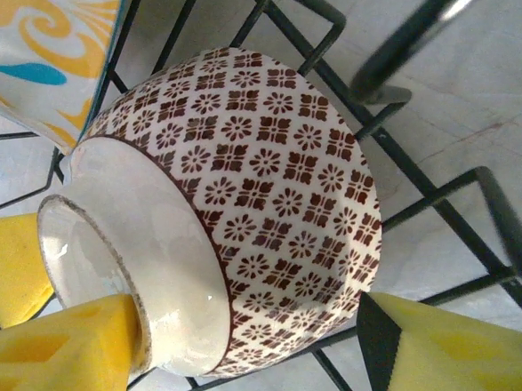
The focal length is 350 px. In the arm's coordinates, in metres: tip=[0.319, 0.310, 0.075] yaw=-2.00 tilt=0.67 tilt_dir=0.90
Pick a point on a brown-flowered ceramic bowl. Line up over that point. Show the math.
Brown-flowered ceramic bowl: pixel (218, 202)
Spot straight below the gripper: (248, 310)
Offset right in the picture: about -0.002 m
Offset up in the picture: about 0.033 m
Picture right, in the arm's axes = (cos(yaw), sin(yaw)) = (cos(-2.00), sin(-2.00)) = (-0.416, -0.909)
Picture up, in the arm's axes = (-sin(yaw), cos(yaw)) = (0.909, -0.416)
Move = offset right * picture right + offset up * picture up = -0.002 * (-0.416, -0.909) + 0.033 * (0.909, -0.416) = (0.031, -0.012) m
New position = tip + move = (0.319, 0.310) + (0.031, -0.012) = (0.350, 0.298) m
Distance to move = sqrt(0.031^2 + (-0.012)^2) = 0.033 m
Lined up to begin with (within 0.02 m)? 0.033 >= 0.02, so no
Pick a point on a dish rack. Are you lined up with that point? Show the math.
Dish rack: pixel (510, 231)
Spot straight below the gripper: (248, 310)
Offset right in the picture: about 0.053 m
Offset up in the picture: about 0.012 m
Picture right, in the arm's axes = (cos(yaw), sin(yaw)) = (cos(-2.00), sin(-2.00)) = (-0.416, -0.909)
Picture up, in the arm's axes = (-sin(yaw), cos(yaw)) = (0.909, -0.416)
Move = offset right * picture right + offset up * picture up = 0.053 * (-0.416, -0.909) + 0.012 * (0.909, -0.416) = (-0.011, -0.053) m
New position = tip + move = (0.319, 0.310) + (-0.011, -0.053) = (0.308, 0.257) m
Distance to move = sqrt((-0.011)^2 + (-0.053)^2) = 0.054 m
Lined up (within 0.02 m)? 0.054 >= 0.02, so no
